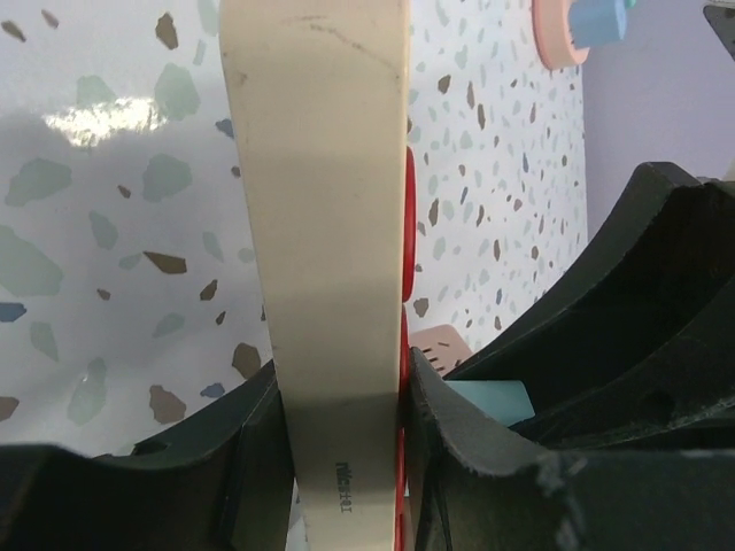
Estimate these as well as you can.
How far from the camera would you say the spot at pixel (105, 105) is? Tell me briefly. Roughly 15.6 centimetres.
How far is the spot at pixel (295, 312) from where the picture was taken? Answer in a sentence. The depth is 10.1 centimetres.
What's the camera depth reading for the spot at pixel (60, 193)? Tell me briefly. Roughly 14.8 centimetres from the viewpoint.
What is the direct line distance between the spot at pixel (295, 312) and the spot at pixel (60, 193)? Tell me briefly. 10.5 centimetres or so.
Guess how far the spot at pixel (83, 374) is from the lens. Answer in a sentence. I'd estimate 15.8 centimetres.
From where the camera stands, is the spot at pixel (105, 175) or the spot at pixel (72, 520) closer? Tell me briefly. The spot at pixel (72, 520), I think.
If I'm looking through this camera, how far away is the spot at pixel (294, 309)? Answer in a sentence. The spot at pixel (294, 309) sits about 10.1 centimetres away.
